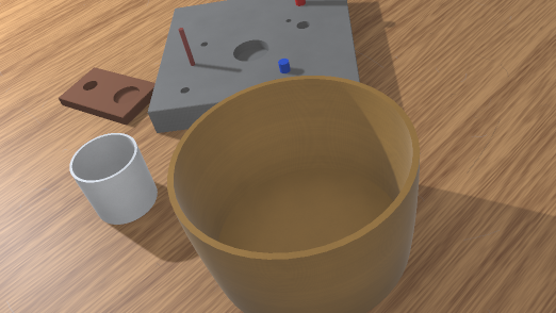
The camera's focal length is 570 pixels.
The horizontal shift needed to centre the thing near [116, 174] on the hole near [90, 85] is 145 millimeters.
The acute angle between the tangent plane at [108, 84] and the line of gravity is 90 deg.
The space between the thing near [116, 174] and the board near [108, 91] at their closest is 62 millimeters.
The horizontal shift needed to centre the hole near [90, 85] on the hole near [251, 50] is 147 millimeters.
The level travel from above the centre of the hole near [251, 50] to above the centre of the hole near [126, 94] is 111 millimeters.
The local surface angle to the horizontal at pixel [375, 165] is 84 deg.
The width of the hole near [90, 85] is 13 millimeters.
